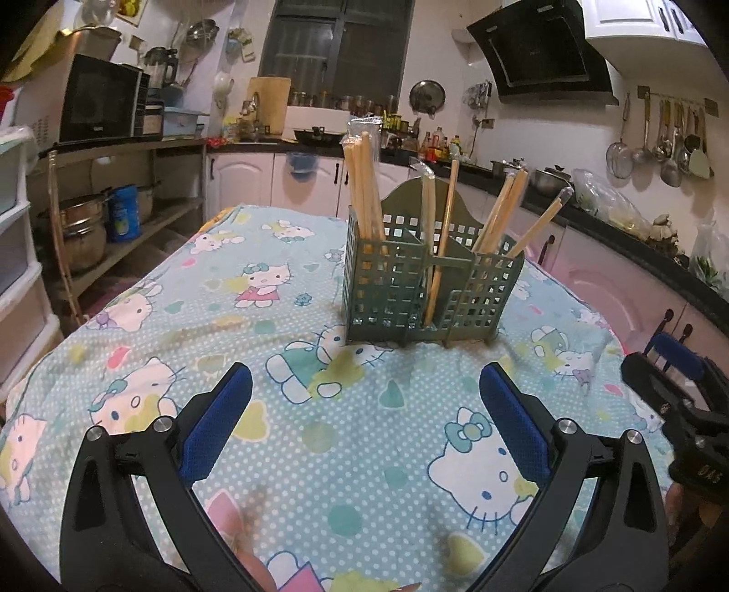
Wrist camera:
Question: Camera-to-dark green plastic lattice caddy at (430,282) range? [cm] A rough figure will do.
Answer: Roughly 26 cm.

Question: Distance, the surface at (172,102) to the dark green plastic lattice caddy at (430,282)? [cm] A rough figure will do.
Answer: Roughly 167 cm.

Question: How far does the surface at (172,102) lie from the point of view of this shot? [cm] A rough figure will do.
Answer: Roughly 100 cm.

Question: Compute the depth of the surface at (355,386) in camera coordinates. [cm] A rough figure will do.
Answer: Roughly 22 cm.

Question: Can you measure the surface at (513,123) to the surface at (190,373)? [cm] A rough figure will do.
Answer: Roughly 196 cm.

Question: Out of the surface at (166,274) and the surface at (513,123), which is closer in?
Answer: The surface at (166,274).

